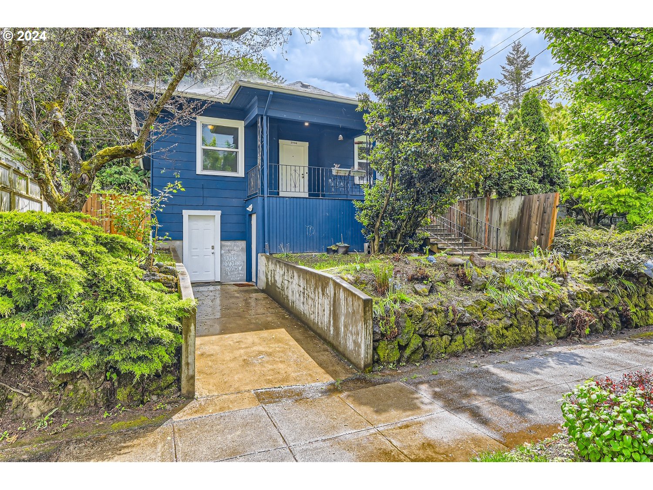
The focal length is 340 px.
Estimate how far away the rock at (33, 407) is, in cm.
282.0
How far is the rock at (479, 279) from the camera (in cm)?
542.2
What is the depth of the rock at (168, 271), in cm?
513.7
